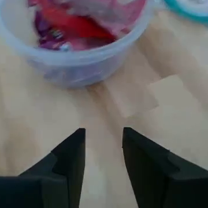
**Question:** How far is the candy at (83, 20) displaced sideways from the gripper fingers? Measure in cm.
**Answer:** 1.6 centimetres left

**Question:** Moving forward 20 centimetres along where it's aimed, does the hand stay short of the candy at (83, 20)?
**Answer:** no

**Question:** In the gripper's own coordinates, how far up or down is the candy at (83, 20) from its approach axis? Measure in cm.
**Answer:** 6.9 centimetres up

